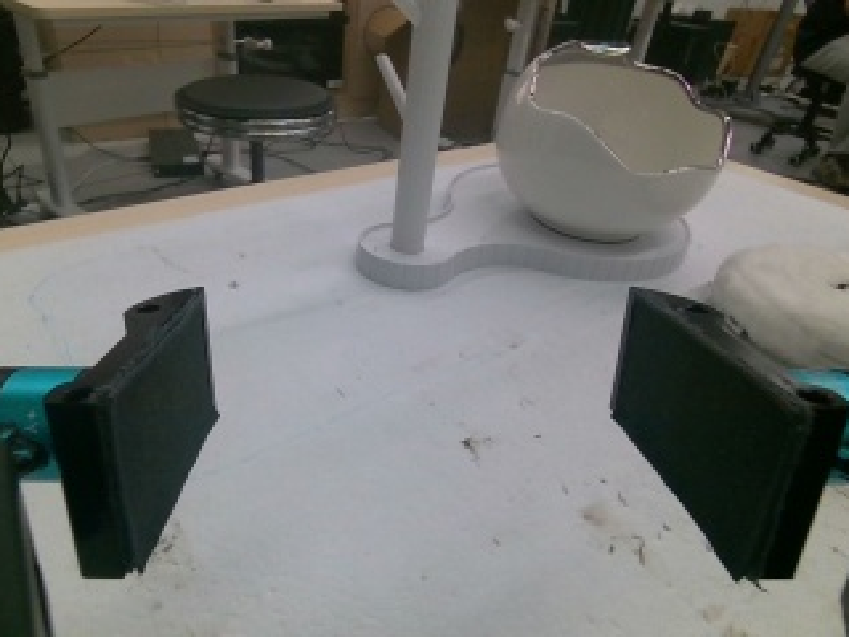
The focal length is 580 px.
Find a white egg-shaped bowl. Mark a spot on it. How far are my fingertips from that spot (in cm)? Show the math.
Where the fingertips would meet: at (412, 356), depth ≈ 11.4 cm
White egg-shaped bowl: at (585, 179), depth ≈ 32.3 cm
Ahead = object depth − fingertip depth = 32.3 − 11.4 = 20.9 cm
Right of the fingertips ≈ 11.5 cm
Down from the fingertips ≈ -8.6 cm
Straight-line distance = √(ahead² + right² + down²) = √(20.9² + 11.5² + (-8.6)²) = 25.4 cm
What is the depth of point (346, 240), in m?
0.371
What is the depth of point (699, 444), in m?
0.084
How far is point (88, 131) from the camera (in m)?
2.304
